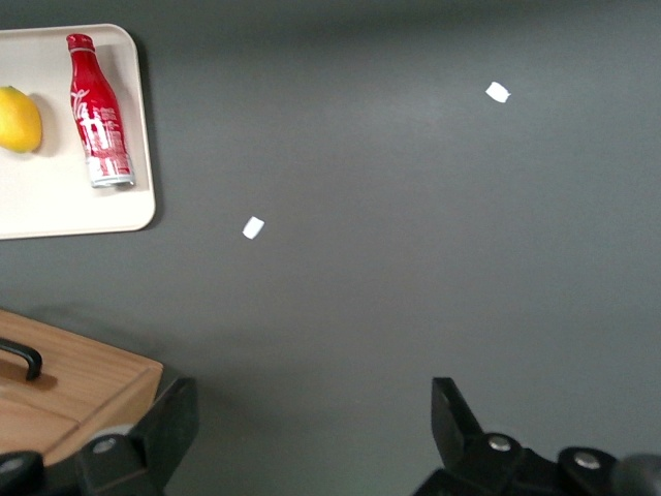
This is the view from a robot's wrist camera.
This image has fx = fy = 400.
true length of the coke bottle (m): 0.188
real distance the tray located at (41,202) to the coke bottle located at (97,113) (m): 0.159
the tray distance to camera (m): 0.545
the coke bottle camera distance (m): 0.496
